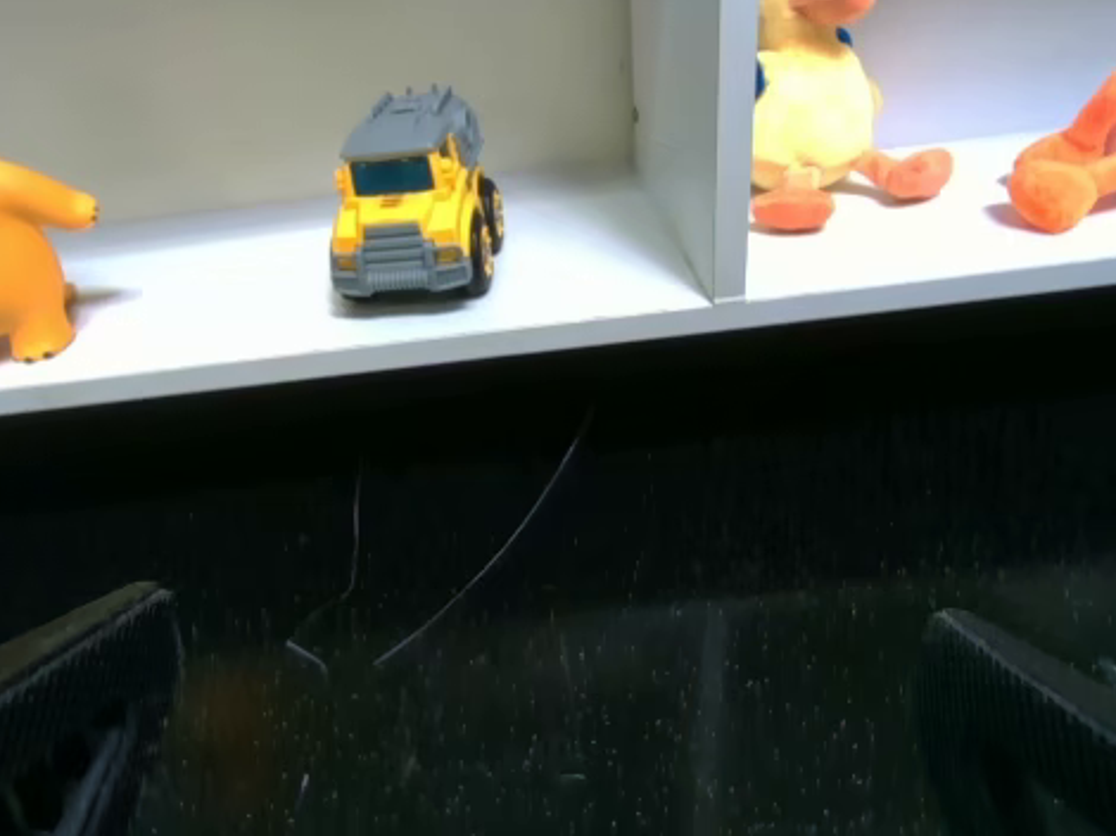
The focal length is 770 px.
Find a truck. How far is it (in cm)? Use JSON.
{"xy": [414, 195], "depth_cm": 31.4}
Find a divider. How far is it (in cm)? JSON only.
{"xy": [687, 124], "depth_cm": 30.3}
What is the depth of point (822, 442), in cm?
36.5
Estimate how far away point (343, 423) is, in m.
0.430
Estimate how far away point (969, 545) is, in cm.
30.0
